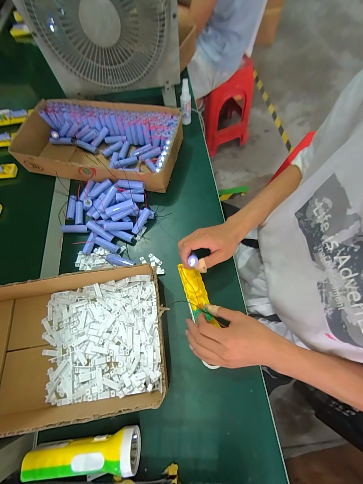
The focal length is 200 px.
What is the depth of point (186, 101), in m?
0.563
